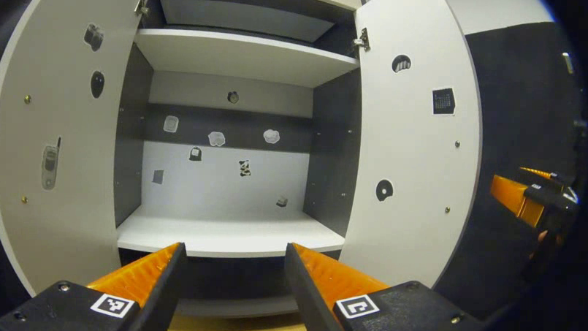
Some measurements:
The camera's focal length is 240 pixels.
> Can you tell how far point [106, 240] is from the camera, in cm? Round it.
27cm
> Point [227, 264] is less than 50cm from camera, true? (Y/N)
N
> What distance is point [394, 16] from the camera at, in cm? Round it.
34cm
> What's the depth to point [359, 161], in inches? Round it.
19in
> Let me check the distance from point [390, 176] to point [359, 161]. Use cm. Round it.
11cm
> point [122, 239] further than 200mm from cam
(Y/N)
Y
